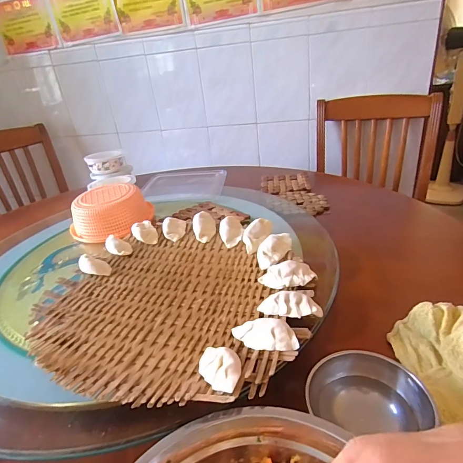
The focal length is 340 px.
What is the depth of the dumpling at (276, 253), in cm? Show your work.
Endpoints: (289, 234), (258, 264)
Physical size ≈ 6.7 cm
Size in pixels = sqrt((289 - 258)^2 + (264 - 234)^2) = 43 px
Depth = focal length * physical size / size in pixels = 340 * 6.7 / 43 = 53.0 cm
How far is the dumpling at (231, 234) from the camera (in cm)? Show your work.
Endpoints: (230, 215), (230, 248)
Physical size ≈ 5.7 cm
Size in pixels = 248 - 215 = 33 px
Depth = focal length * physical size / size in pixels = 340 * 5.7 / 33 = 58.7 cm
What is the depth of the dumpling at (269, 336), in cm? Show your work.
Endpoints: (231, 333), (296, 336)
Physical size ≈ 7.0 cm
Size in pixels = sqrt((296 - 231)^2 + (336 - 333)^2) = 65 px
Depth = focal length * physical size / size in pixels = 340 * 7.0 / 65 = 36.6 cm
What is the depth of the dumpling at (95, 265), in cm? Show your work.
Endpoints: (78, 261), (111, 272)
Physical size ≈ 5.5 cm
Size in pixels = sqrt((111 - 78)^2 + (272 - 261)^2) = 35 px
Depth = focal length * physical size / size in pixels = 340 * 5.5 / 35 = 53.4 cm
